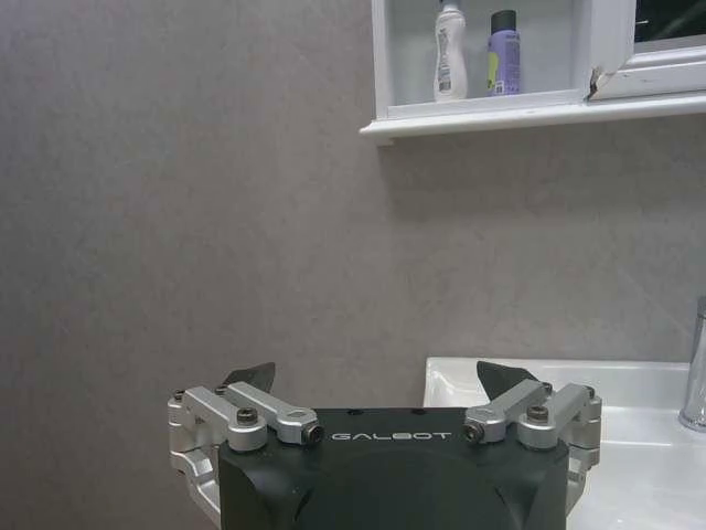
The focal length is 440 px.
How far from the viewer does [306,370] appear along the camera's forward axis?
0.823m

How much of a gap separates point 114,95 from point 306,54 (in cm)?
38.5

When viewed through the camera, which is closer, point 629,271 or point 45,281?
point 629,271

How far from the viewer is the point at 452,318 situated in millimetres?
744

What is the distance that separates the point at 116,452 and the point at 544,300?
946mm

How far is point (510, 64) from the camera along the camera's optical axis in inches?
23.73

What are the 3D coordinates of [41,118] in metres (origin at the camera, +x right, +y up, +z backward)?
(-0.625, 0.301, -0.855)

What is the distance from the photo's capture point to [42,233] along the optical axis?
89.9cm

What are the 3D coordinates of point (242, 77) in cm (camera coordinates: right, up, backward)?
(-19.7, 33.6, -75.5)

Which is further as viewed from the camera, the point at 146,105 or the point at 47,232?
the point at 47,232

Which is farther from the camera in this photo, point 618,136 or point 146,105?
point 146,105

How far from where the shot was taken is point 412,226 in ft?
2.408

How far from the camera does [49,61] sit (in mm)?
830

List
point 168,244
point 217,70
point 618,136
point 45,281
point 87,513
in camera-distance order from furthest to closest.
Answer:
point 87,513
point 45,281
point 168,244
point 217,70
point 618,136

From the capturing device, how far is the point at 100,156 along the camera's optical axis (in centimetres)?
84.1

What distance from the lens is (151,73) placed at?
0.789m

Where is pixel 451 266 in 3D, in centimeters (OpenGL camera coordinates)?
(16.3, 0.5, -73.0)

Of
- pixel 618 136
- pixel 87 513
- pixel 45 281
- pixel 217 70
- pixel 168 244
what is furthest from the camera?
pixel 87 513

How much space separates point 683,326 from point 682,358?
0.052 metres

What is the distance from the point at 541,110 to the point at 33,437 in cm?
123.7

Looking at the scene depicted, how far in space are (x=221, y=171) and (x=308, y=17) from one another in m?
0.303

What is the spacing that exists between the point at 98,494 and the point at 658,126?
1.315 meters

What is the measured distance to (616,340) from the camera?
0.691 metres
